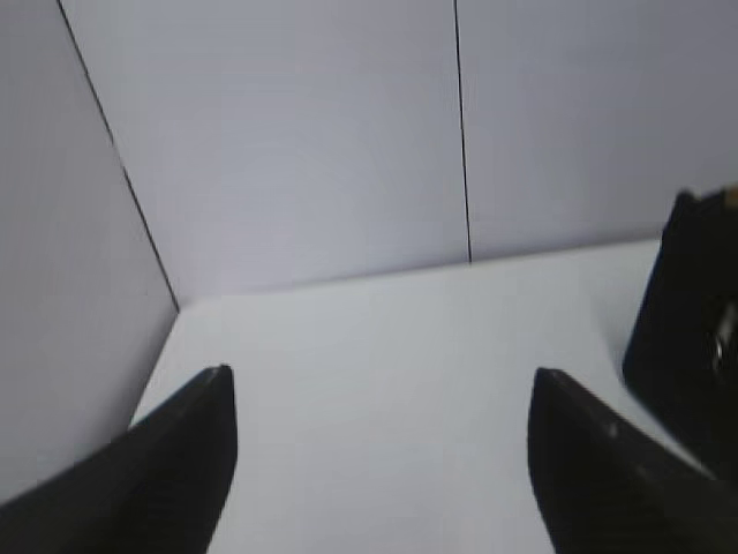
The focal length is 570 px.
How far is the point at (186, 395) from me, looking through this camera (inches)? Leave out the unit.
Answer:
4.0
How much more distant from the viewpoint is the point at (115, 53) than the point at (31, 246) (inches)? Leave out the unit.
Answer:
3.8
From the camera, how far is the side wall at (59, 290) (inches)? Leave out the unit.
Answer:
20.3
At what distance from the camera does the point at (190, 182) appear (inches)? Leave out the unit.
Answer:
26.0
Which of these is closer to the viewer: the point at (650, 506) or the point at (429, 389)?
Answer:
point at (650, 506)
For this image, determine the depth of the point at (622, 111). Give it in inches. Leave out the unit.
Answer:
25.1
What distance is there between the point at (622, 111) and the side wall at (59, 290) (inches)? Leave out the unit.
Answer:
23.9
